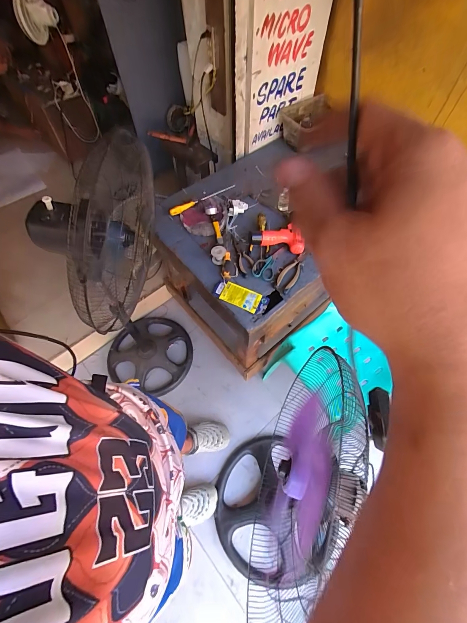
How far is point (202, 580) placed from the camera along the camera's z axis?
1.157 m

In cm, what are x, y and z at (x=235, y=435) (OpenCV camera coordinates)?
(1.1, 56.4, 138.7)

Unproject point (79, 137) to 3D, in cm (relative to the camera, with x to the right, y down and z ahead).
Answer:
(-99.8, -113.6, 188.7)

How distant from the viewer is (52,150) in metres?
2.154

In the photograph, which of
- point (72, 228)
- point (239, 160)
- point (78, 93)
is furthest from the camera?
point (78, 93)

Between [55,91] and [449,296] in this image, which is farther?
[55,91]

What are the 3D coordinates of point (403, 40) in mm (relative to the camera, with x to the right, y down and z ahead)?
(634, -1008, 1031)

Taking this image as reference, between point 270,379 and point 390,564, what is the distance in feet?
4.548

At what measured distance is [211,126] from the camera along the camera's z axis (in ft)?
4.592

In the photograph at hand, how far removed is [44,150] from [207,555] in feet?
8.811

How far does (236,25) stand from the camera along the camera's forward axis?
0.958 meters

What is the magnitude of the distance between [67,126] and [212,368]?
71.43 inches

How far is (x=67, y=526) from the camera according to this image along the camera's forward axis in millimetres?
235

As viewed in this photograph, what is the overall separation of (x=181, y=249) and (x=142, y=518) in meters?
0.869

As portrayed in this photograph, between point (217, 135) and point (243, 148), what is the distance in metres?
0.195

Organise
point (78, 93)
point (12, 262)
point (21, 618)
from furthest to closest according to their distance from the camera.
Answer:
point (12, 262) → point (78, 93) → point (21, 618)

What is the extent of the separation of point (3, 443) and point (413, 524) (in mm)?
242

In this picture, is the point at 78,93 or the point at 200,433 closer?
the point at 200,433

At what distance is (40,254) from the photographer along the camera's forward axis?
197.3 cm

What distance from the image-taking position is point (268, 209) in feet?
3.639

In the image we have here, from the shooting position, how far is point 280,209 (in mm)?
1131

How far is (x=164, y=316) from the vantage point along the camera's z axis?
164.4cm

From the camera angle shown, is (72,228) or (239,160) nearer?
(72,228)
